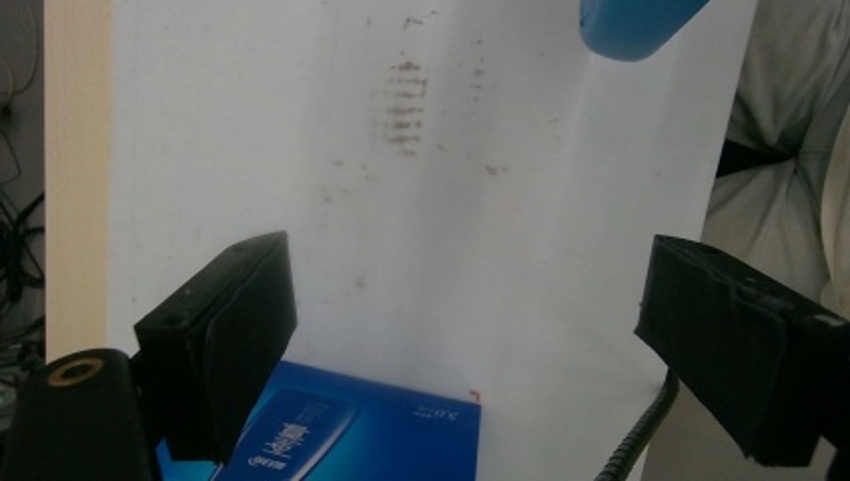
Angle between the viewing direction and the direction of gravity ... 11°
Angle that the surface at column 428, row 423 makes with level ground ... 88°
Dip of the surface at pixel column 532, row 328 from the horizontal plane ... 0°
